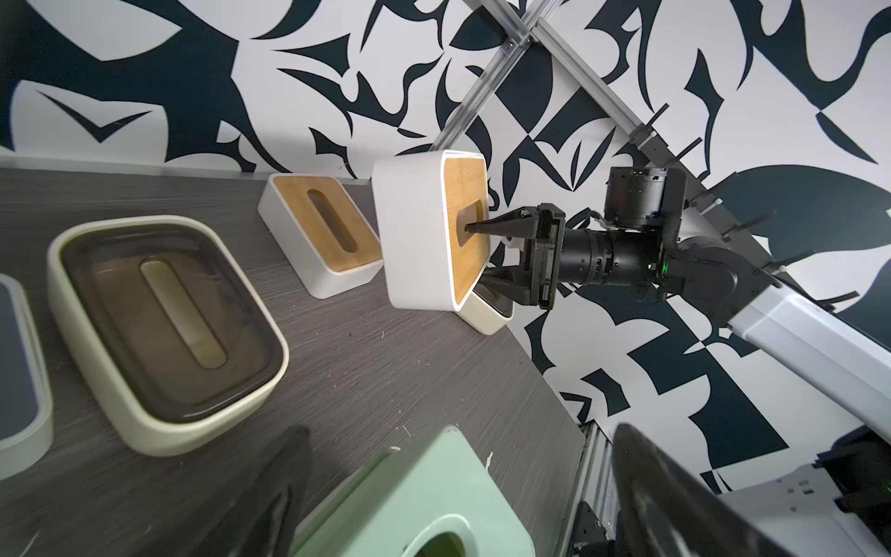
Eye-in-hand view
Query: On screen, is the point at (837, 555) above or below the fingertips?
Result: In the photo, the point at (837, 555) is below the fingertips.
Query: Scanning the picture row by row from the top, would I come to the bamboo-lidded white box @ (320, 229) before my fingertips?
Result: Yes.
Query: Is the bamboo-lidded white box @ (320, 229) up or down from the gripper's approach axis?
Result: The gripper should go down.
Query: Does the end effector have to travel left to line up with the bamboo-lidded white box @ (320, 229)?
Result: yes
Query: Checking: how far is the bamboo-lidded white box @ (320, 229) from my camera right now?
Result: Its depth is about 457 millimeters.
